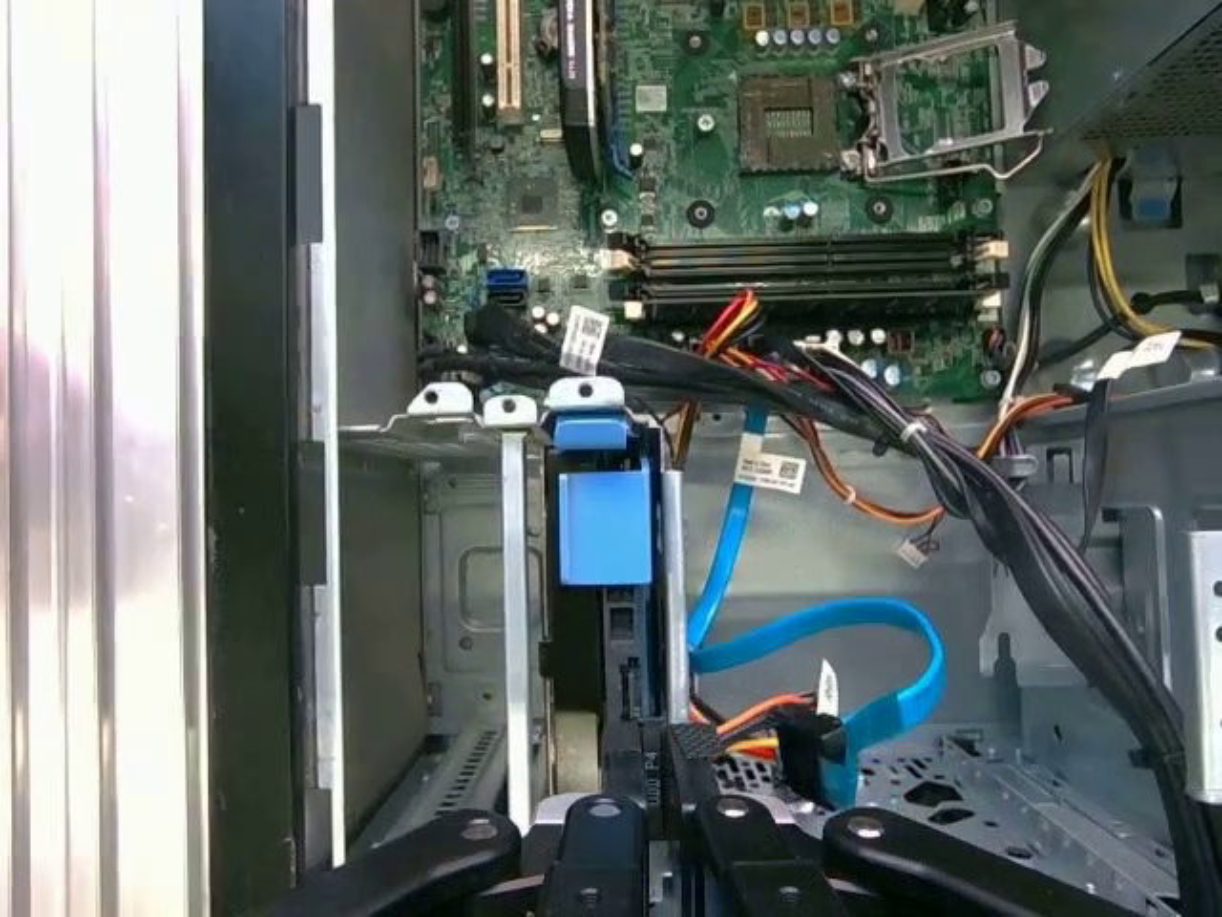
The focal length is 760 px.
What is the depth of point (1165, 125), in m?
0.279
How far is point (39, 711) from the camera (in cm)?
34.0
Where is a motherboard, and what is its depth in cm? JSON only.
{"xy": [638, 161], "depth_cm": 31.6}
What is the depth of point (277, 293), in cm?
16.2
